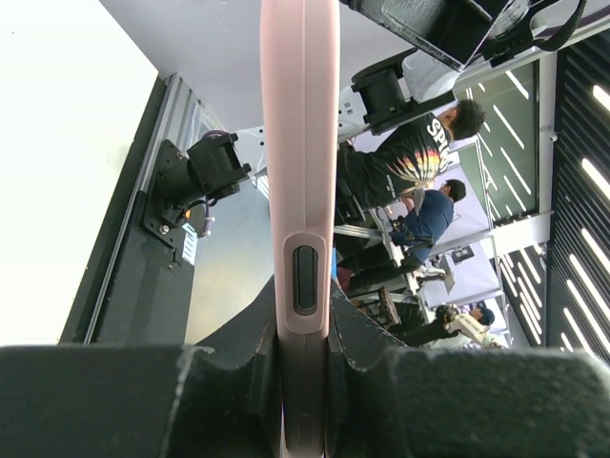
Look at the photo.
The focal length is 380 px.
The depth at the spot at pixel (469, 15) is 0.16 m.
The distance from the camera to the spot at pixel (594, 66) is 3.23 m.
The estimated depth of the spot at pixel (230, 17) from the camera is 0.69 m.
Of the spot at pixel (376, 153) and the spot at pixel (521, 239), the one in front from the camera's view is the spot at pixel (376, 153).
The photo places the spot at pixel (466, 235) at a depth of 4.16 m.
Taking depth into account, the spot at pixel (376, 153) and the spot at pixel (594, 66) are 2.60 m apart.
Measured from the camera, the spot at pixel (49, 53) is 0.47 m away.
